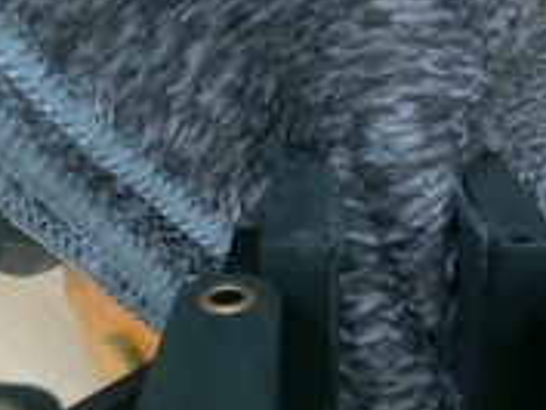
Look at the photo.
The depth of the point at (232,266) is 8 cm.
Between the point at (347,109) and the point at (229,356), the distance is 4 cm.
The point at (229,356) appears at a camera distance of 6 cm.
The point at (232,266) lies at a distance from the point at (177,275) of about 1 cm.
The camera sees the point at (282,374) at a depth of 6 cm.
